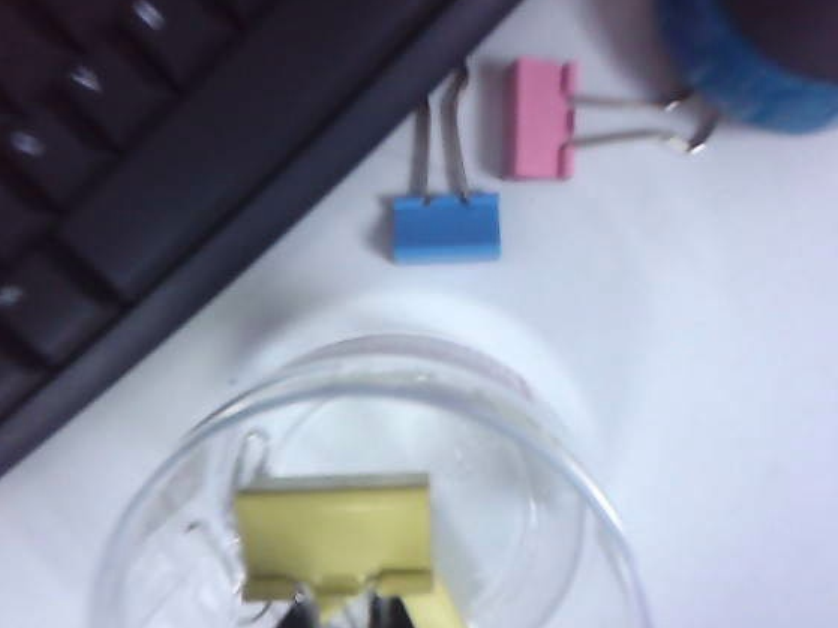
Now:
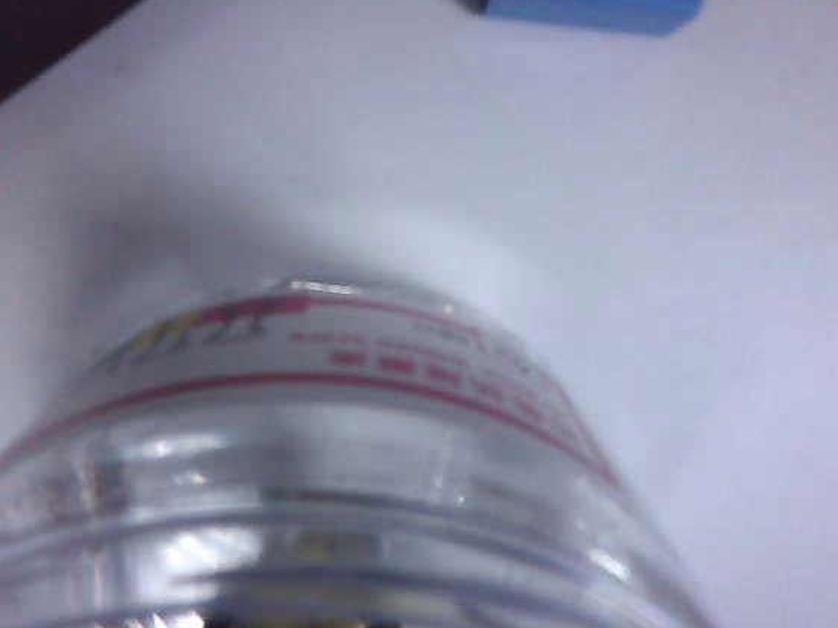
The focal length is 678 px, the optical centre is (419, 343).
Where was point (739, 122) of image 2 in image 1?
[549, 297]
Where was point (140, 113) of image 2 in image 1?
[229, 336]
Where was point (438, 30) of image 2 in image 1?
[375, 275]
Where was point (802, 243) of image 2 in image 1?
[609, 359]
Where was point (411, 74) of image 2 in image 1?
[364, 298]
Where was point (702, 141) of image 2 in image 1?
[530, 310]
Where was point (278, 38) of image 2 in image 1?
[295, 291]
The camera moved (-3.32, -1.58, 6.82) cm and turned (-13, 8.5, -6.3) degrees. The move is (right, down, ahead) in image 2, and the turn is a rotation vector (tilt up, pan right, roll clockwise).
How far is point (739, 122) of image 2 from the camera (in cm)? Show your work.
In image 1: (549, 297)
Lens distortion: small
With the camera's turn undone = (549, 297) rotated by (13, -8.5, 6.3) degrees = (463, 149)
Shift in x = 463 − 739 = -276 px
Pixels from centre = 463 − 419 = 44 px
Depth = (focal length × move right − pixels from centre × move ahead) / shift = (678 × (-3.32) − 44 × 6.82) / (-276) = (-2250.96 − 300.08) / (-276) = -2551.04 / (-276) = 9.2 cm
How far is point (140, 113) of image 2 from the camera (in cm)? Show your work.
In image 1: (229, 336)
Lens distortion: small
With the camera's turn undone = (229, 336) rotated by (13, -8.5, 6.3) degrees = (117, 145)
Shift in y = 145 − 113 = 32 px
Pixels from centre = 145 − 343 = -198 px
Depth = (focal length × move down − pixels from centre × move ahead) / shift = (678 × (-1.58) − (-198) × 6.82) / 32 = (-1071.24 − (-1350.36)) / 32 = 279.12 / 32 = 8.7 cm
